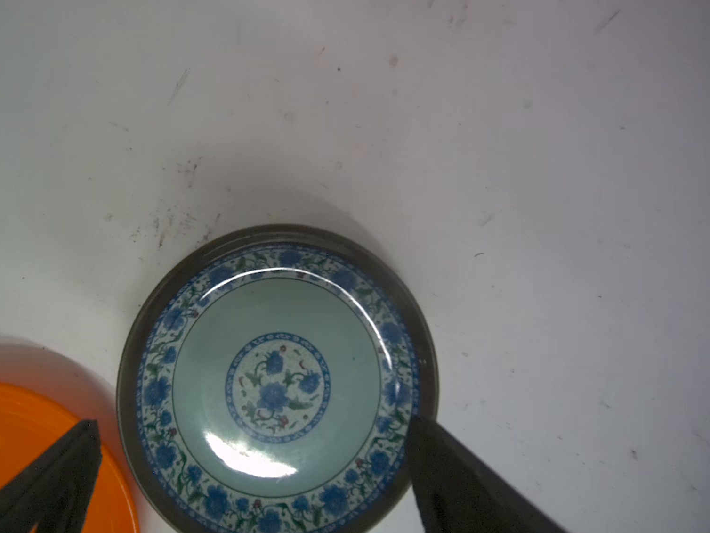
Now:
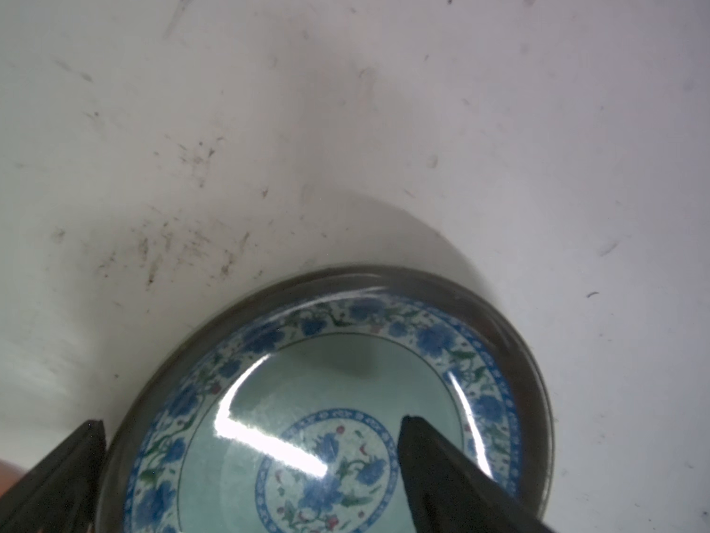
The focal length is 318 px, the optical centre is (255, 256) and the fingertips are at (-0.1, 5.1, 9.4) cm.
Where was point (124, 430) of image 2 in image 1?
[136, 333]
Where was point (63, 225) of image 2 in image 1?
[111, 212]
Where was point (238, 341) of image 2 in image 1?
[206, 279]
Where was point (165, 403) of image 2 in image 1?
[161, 316]
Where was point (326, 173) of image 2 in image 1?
[267, 175]
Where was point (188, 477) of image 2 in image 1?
[179, 377]
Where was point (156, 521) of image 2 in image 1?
[157, 404]
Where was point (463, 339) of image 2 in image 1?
[361, 278]
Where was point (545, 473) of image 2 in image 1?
[440, 383]
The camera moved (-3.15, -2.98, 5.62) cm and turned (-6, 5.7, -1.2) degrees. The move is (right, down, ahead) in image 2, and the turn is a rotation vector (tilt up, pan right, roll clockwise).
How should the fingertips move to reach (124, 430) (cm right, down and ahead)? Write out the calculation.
Same point in image 1: (136, 333)
Lens distortion: small
Corrected for the turn = (136, 333) rotated by (6, -5.7, 1.2) degrees = (100, 298)
Parallax in y = 298 - 430 = -132 px
Pixels from centre = 298 - 256 = 42 px
Depth = (focal length × move down - pixels from centre × move ahead) / parallax = (318 × (-2.98) - 42 × 5.62) / (-132) = (-947.64 - 236.04) / (-132) = -1183.68 / (-132) = 9.0 cm
Right of the camera ≈ -3.7 cm
Down from the camera ≈ 4.6 cm
From the fingertips = (right, down, depth) - fingertips = (-3.7, 4.6, 9.0) - (-0.1, 5.1, 9.4) = (-3.6, -0.5, -0.4) cm
Would closing now pinch that exact spot? maybe
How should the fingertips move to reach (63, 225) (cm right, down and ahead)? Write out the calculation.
Same point in image 1: (111, 212)
Lens distortion: small, but non-square pixels can throw off triangulation
Depth ≈ 8.9 cm
Right of the camera = (x - centre x) × depth / focal length = (63 - 255) × 8.9 / 318 = -5.4 cm
Down from the camera = (y - centre y) × depth / focal length = (225 - 256) × 8.9 / 318 = -0.9 cm
From the fingertips = (right, down, depth) - fingertips = (-5.4, -0.9, 8.9) - (-0.1, 5.1, 9.4) = (-5.3, -6.0, -0.5) cm
Would closing now pinch that exact spot? no
